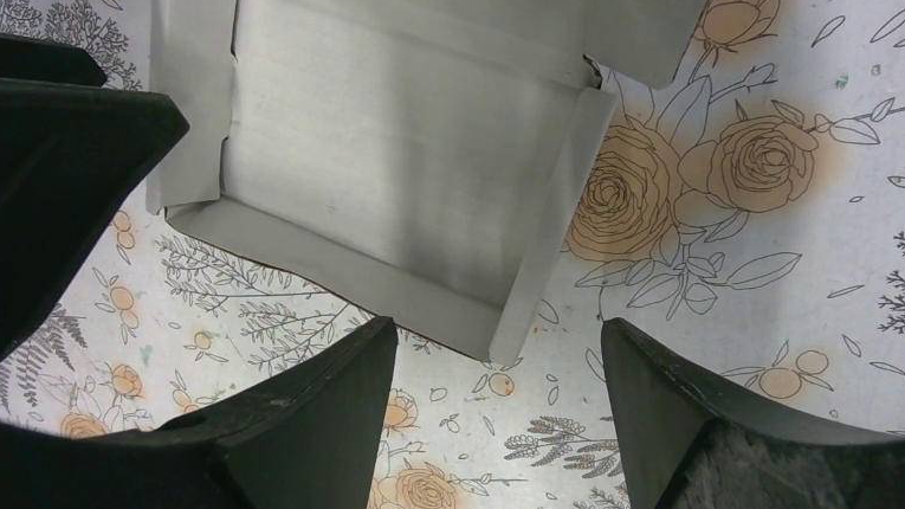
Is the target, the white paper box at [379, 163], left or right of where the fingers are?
Left
